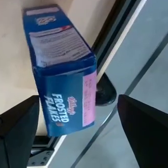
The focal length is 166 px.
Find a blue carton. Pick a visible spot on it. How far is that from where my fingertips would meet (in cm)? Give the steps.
Where the fingertips would meet: pixel (83, 104), depth: about 10.9 cm
Blue carton: pixel (63, 81), depth: about 10.0 cm
Forward = object depth - fingertip depth = 10.0 - 10.9 = -0.9 cm
Right of the fingertips: about -1.3 cm
Down from the fingertips: about -1.5 cm
Total distance = sqrt(forward^2 + right^2 + down^2) = sqrt((-0.9)^2 + (-1.3)^2 + (-1.5)^2) = 2.2 cm
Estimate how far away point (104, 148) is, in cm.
226.0
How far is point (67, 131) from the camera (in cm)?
12.9
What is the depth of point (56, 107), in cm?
11.2
